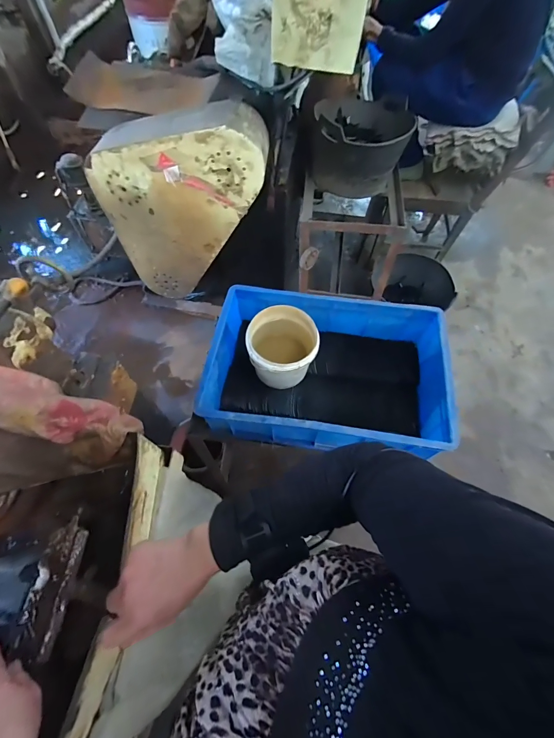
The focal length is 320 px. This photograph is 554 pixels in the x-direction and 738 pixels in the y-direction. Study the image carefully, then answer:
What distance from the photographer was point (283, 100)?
3.033 ft

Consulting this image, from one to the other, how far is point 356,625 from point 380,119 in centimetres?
157.6

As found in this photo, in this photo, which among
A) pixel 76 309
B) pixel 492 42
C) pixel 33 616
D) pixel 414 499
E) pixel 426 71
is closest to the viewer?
pixel 414 499

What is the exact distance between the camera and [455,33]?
106.9 centimetres

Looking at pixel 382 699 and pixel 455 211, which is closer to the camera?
pixel 382 699

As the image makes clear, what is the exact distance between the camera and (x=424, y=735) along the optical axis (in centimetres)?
15.7

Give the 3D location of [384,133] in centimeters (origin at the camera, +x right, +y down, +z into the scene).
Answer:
(42.7, -93.7, 127.2)

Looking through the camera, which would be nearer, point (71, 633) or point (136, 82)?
point (71, 633)

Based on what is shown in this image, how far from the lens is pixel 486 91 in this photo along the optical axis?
113.3 cm

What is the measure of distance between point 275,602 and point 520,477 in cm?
150.5

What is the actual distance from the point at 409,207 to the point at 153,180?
4.155 feet

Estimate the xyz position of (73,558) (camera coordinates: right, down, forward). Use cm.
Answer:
(-29.0, 27.0, 45.6)

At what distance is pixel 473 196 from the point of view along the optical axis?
1469 mm

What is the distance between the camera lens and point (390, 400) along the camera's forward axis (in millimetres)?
798

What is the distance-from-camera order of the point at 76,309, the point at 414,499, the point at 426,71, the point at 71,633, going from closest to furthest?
the point at 414,499 < the point at 71,633 < the point at 426,71 < the point at 76,309

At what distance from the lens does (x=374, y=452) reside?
33.6cm

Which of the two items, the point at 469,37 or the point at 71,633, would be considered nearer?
the point at 71,633

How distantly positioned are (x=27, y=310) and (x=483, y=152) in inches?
64.12

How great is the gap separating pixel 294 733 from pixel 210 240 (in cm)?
125.7

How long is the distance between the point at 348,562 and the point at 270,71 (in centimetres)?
121.3

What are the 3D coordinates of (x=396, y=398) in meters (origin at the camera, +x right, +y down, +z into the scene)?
(0.299, 0.074, 0.798)

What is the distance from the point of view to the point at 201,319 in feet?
5.225

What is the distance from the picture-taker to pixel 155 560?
0.352m
